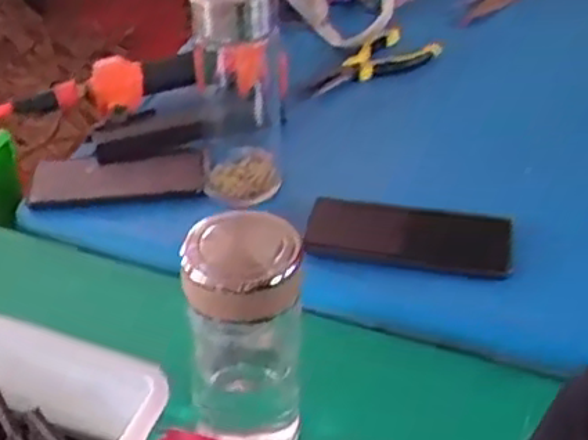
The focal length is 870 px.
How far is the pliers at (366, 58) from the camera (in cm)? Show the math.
Opposite edges: (307, 87), (442, 50)
Actual size across the line of sight ~ 14.2 cm
Size in pixels = sqrt((442 - 307)**2 + (87 - 50)**2) = 140 px
Depth = focal length * actual size / size in pixels = 870 * 14.2 / 140 = 88.2 cm
